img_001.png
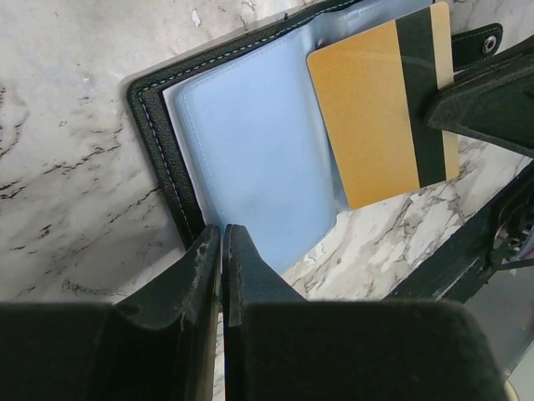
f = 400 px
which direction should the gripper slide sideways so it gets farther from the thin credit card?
left
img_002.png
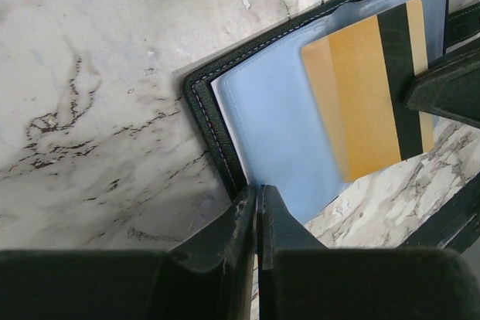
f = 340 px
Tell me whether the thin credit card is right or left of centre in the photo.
right
